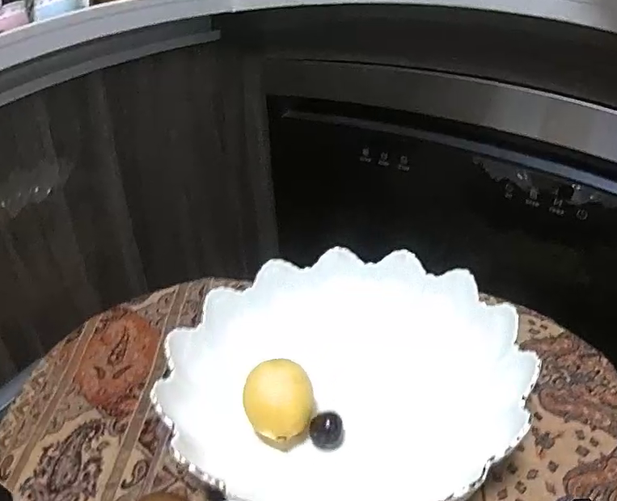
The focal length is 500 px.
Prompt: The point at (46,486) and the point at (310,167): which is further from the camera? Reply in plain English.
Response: The point at (310,167), by depth.

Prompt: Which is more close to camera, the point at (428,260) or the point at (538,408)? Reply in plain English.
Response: Going with the point at (538,408).

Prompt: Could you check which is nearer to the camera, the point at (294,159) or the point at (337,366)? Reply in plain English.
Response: Looks like the point at (337,366).

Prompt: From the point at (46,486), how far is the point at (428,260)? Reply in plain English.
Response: It comes to 50.1 cm.

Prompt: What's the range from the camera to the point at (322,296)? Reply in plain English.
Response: Depth: 46.7 cm.

